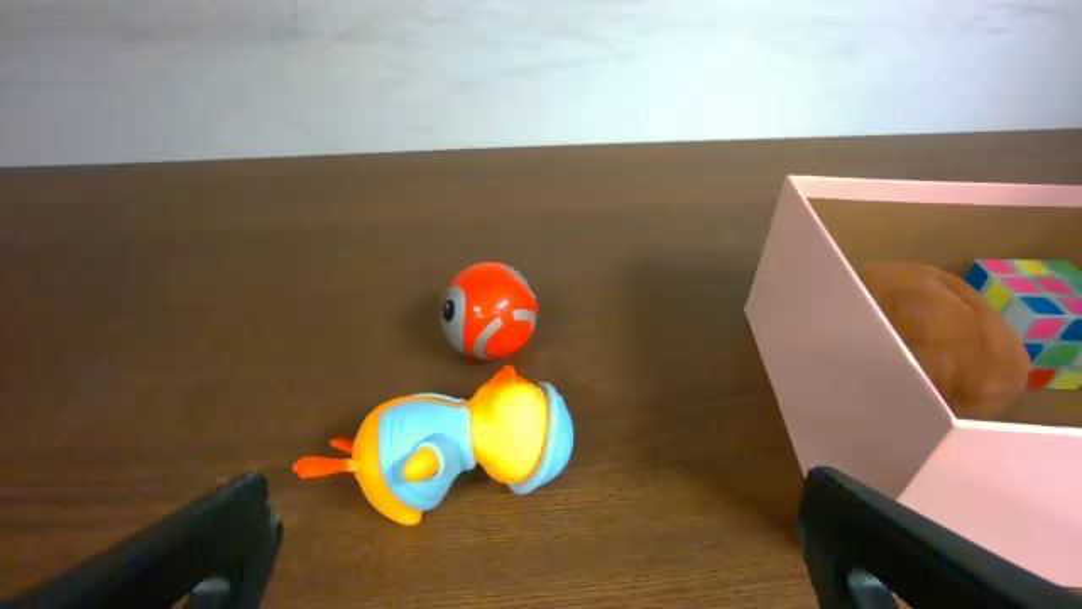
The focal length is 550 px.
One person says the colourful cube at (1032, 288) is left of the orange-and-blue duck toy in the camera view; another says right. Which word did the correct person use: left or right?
Right.
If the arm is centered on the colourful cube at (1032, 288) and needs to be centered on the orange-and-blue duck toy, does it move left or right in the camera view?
Left.
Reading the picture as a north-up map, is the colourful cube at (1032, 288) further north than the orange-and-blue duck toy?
Yes.
